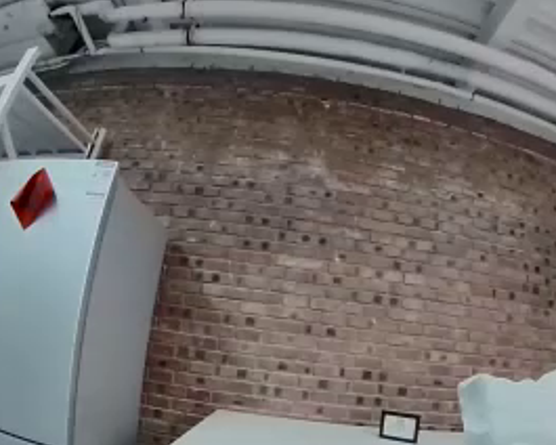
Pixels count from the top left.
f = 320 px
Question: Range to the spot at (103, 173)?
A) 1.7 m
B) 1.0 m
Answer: B

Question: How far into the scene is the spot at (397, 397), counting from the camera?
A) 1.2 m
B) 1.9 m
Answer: A

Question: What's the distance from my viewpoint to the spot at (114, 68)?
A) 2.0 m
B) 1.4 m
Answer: A

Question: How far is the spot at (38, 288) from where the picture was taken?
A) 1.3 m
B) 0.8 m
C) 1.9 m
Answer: B

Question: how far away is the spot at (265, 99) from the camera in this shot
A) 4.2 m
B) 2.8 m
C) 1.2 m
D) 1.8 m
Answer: D

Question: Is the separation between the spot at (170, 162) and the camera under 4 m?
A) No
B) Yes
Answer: B

